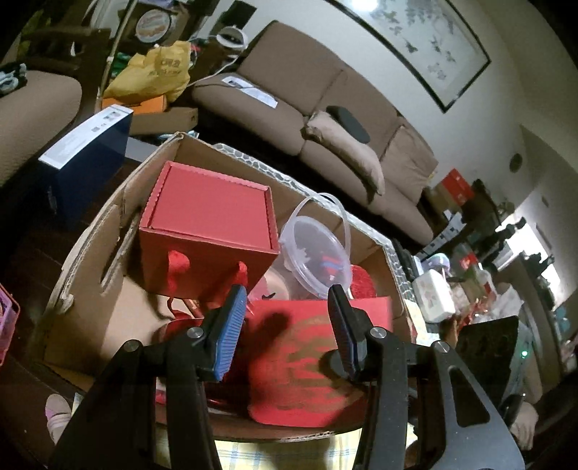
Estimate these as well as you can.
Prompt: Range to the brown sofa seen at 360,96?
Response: 132.3 cm

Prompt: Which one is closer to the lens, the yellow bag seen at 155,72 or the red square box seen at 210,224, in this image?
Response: the red square box

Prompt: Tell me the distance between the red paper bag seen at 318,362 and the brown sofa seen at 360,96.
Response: 168.1 cm

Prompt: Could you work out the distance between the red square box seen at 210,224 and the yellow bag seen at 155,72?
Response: 81.1 cm

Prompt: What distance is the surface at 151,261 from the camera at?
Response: 17.0 cm

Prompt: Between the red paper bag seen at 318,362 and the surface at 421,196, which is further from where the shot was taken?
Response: the surface at 421,196

